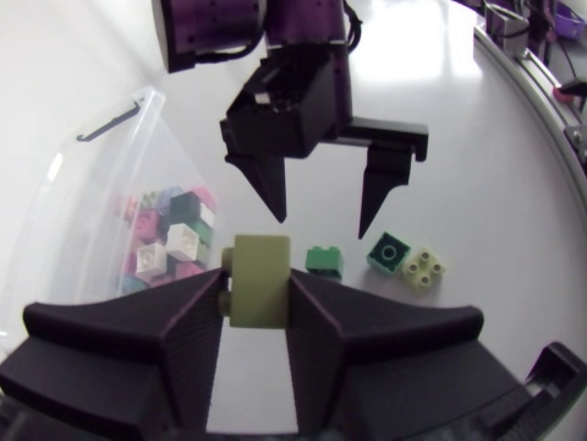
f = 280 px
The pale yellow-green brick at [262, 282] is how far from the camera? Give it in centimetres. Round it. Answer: 10
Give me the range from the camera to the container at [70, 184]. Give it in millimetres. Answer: 269
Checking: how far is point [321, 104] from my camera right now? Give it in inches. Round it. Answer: 5
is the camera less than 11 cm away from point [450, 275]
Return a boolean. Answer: False
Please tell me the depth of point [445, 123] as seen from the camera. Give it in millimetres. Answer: 314
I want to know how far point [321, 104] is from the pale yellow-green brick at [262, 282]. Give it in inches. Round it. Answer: 4
